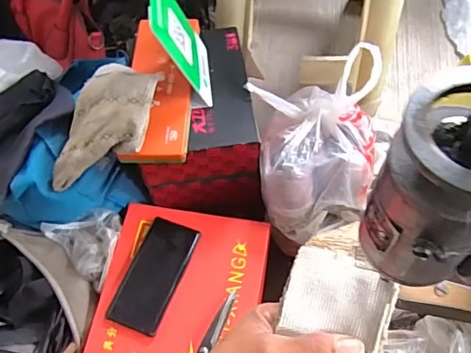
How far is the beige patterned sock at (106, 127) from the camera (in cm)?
63.6
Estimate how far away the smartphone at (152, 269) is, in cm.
68.3
